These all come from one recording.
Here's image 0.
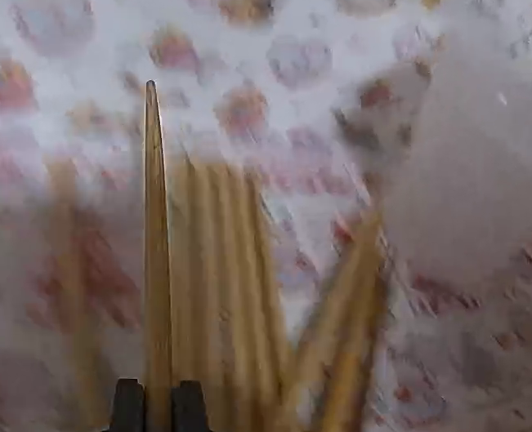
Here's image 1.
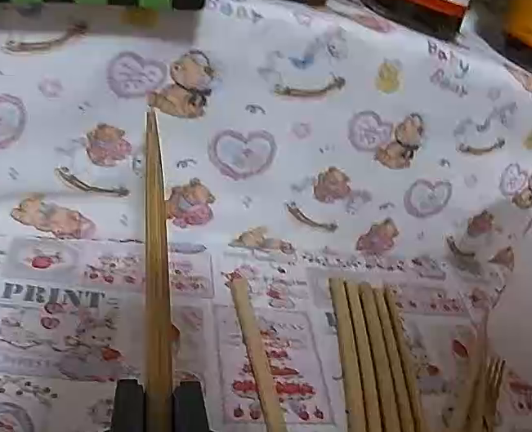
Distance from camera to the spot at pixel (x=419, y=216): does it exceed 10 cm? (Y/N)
Y

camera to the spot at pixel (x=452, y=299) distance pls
Approximately 32.5 cm.

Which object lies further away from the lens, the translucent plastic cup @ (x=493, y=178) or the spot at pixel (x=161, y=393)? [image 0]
The translucent plastic cup @ (x=493, y=178) is the farther one.

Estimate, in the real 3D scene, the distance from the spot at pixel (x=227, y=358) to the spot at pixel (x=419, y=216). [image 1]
It comes to 17.0 cm.

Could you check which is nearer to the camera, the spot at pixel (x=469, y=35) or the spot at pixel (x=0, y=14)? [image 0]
The spot at pixel (x=0, y=14) sits closer.

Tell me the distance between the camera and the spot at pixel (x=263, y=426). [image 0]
About 16.8 cm from the camera.

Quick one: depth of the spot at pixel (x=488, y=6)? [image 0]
Depth: 27.4 cm.

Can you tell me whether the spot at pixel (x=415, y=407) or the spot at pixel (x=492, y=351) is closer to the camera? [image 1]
The spot at pixel (x=415, y=407) is closest.

